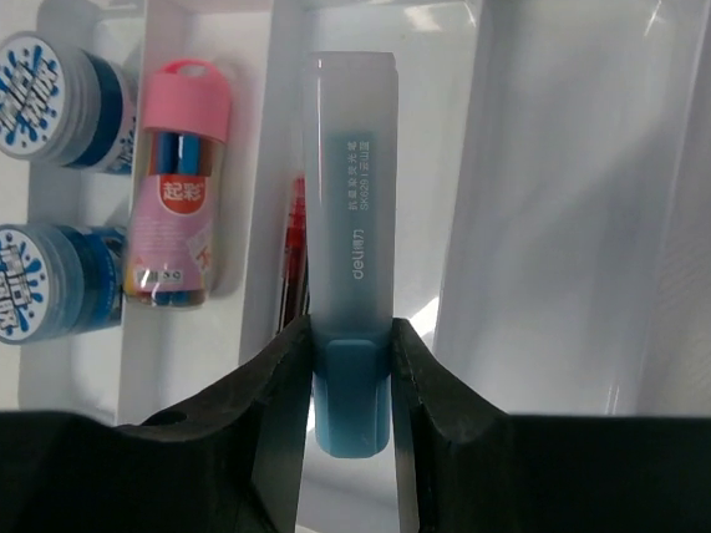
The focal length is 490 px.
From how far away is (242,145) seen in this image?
282 millimetres

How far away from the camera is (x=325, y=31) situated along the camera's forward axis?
0.259m

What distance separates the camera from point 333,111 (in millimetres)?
113

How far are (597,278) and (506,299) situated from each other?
0.136 ft

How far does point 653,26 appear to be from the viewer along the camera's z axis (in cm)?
20.5

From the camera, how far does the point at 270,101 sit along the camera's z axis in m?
0.249

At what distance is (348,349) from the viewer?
0.419 feet

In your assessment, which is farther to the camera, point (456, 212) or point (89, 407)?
point (89, 407)

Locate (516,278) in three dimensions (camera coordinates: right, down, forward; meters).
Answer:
(0.076, 0.006, 0.230)

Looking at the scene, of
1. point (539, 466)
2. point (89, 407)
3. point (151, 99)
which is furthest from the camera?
point (89, 407)

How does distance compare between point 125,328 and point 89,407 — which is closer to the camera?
point 125,328

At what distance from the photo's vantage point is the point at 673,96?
0.667ft

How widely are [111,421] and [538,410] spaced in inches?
10.69

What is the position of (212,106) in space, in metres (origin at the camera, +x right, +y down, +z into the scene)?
(-0.075, -0.084, 0.258)

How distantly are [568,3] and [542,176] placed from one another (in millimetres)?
78

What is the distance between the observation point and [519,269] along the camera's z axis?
22.9cm

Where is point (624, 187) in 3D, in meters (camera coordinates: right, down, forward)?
(0.119, -0.035, 0.211)

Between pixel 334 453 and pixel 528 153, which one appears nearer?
pixel 334 453

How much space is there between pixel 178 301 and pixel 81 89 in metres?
0.115

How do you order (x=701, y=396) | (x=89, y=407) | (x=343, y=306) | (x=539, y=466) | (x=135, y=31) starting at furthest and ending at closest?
1. (x=89, y=407)
2. (x=135, y=31)
3. (x=701, y=396)
4. (x=343, y=306)
5. (x=539, y=466)

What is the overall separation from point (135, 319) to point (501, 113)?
0.231 metres

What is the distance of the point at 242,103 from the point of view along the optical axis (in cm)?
28.2

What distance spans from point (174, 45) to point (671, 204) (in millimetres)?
274
